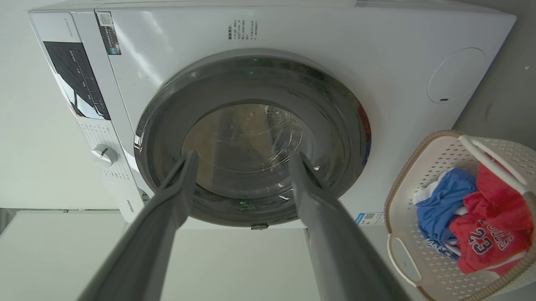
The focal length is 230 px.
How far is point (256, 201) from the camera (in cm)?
63.3
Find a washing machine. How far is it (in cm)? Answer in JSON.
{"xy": [246, 73], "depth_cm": 35.7}
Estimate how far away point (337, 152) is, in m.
0.47
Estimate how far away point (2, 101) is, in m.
1.08
